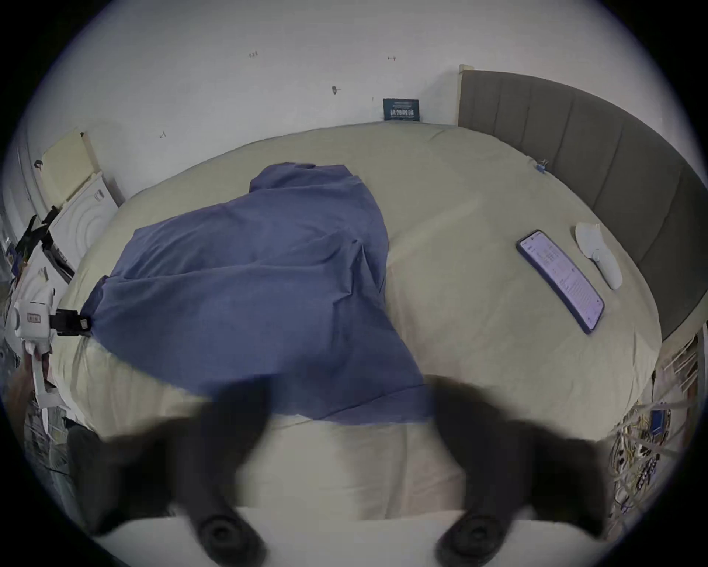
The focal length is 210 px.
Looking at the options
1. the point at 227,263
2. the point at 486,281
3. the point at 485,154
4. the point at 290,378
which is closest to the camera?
the point at 290,378

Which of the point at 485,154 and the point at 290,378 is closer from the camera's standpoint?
the point at 290,378

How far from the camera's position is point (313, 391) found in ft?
0.569

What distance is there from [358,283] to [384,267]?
3.3 cm

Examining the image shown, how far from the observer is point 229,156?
2.270 ft

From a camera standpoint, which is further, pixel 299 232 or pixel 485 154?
pixel 485 154

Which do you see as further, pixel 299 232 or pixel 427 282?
pixel 299 232

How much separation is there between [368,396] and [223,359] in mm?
155

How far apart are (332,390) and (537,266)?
0.939 feet

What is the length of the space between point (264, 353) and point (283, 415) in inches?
2.53

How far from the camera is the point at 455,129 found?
0.630 meters

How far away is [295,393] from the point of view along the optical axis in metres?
0.172

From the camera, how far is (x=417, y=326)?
0.182m

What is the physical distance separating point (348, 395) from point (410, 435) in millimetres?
64

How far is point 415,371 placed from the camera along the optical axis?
0.570 ft

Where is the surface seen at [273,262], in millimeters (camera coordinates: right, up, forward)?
(-100, 27, 248)

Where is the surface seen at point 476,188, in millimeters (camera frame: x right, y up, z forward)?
(219, 169, 307)

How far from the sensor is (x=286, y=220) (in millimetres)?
291

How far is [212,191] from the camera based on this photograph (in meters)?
0.425

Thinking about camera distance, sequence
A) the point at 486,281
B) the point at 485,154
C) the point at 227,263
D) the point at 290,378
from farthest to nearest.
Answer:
the point at 485,154, the point at 227,263, the point at 486,281, the point at 290,378

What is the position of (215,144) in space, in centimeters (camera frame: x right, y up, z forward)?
(-71.5, 72.4, 77.0)

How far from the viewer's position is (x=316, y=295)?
0.730 ft

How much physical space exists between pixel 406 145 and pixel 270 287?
508 millimetres
